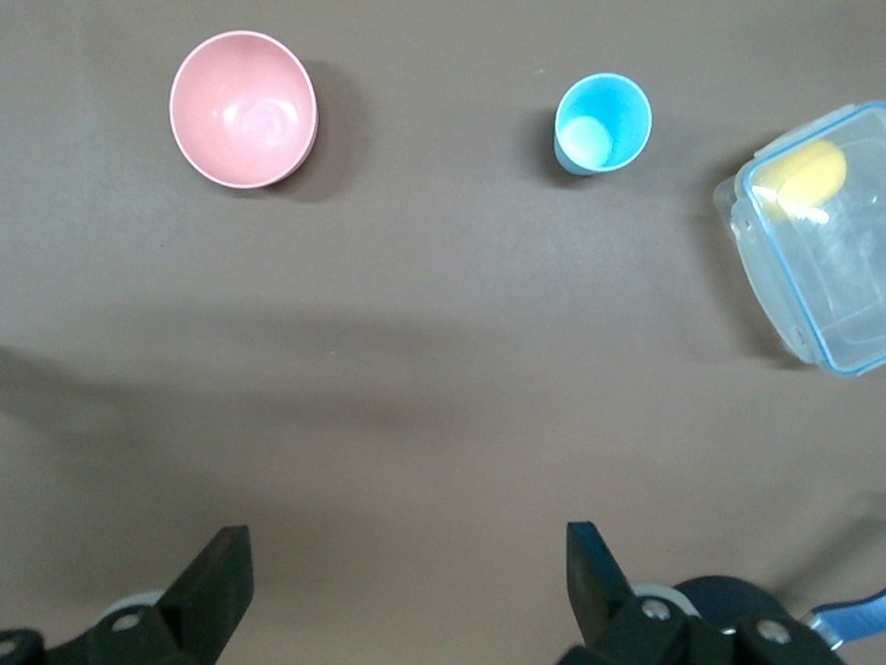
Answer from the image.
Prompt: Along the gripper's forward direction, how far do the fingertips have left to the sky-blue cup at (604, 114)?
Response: approx. 348 mm

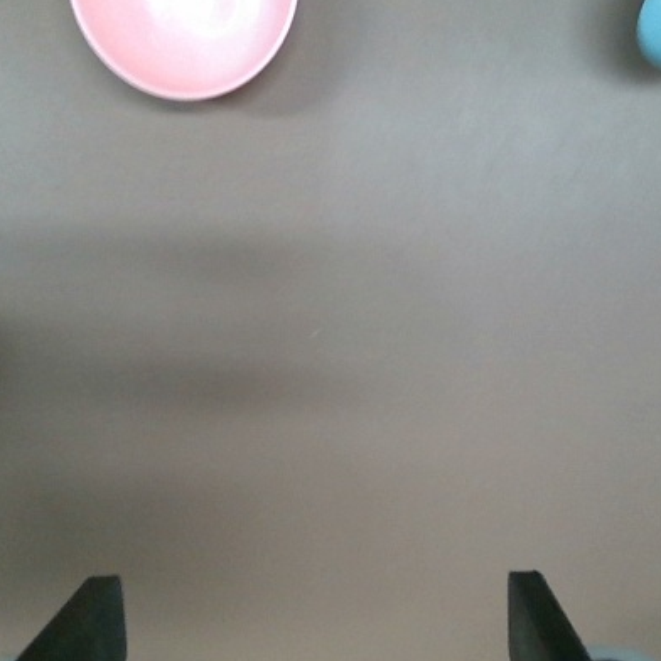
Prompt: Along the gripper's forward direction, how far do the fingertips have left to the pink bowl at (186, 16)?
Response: approx. 283 mm

